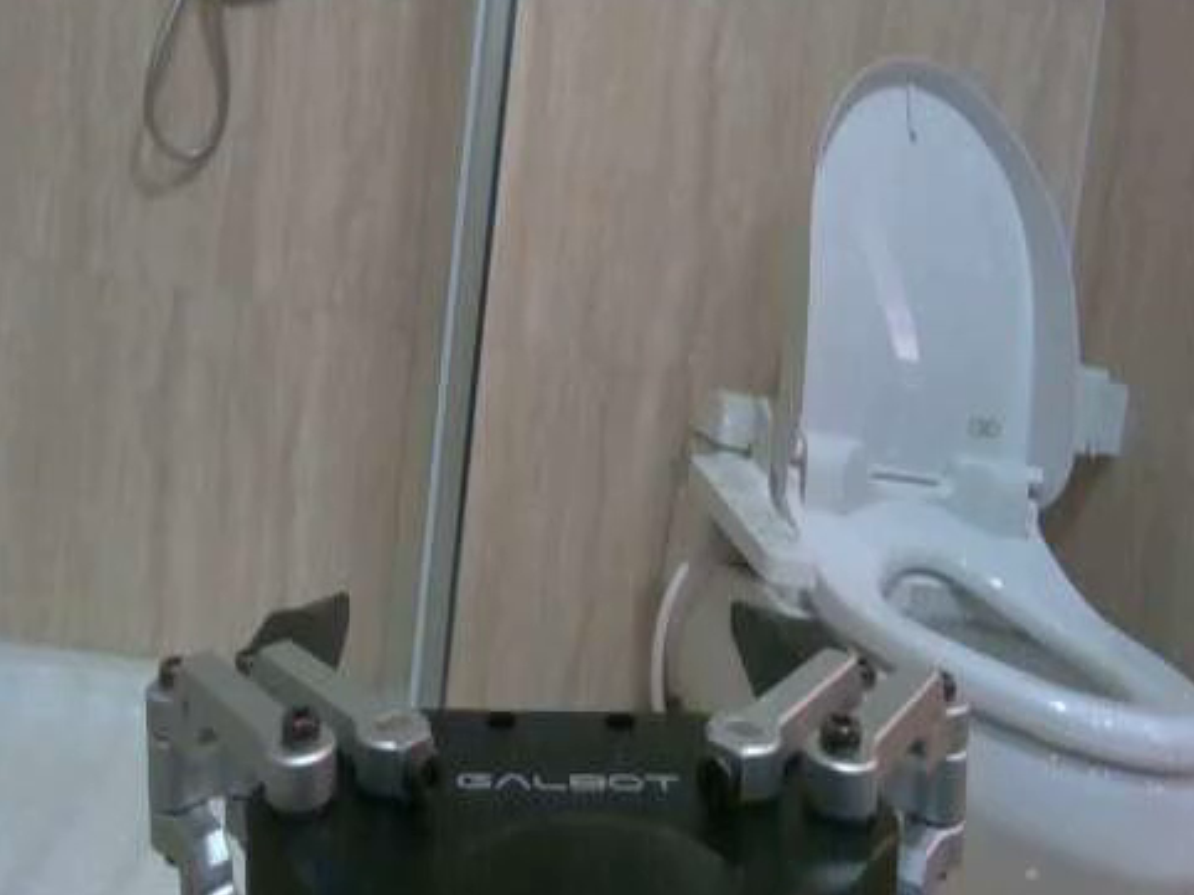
width of the toilet lid at (945,326) (mm)? A rough figure will do.

373 millimetres

Let me know the depth of the toilet lid at (945,326). Measure in mm. A rough figure will do.

1151 millimetres

What distance is the white toilet at (940,425) from the camera at (mm)? A rough figure will do.

1134 millimetres

